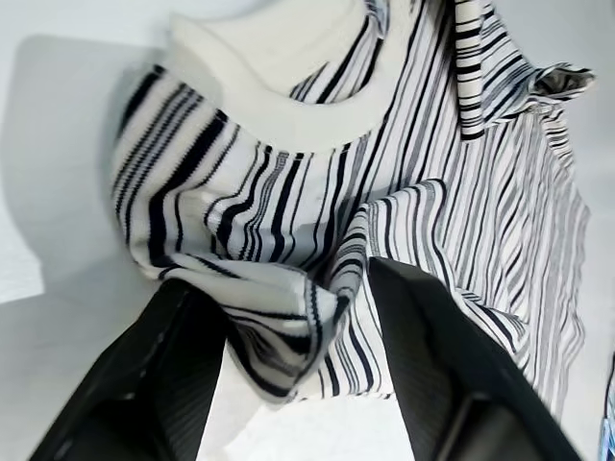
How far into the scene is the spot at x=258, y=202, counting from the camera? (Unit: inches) 4.1 in.
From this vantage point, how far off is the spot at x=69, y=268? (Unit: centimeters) 8.1 cm.
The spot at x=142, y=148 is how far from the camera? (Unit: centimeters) 8.0 cm.
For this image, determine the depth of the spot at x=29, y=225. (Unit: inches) 3.0 in.
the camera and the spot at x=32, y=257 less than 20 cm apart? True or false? True.
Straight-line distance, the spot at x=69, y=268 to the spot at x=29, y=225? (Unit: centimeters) 1.5 cm.
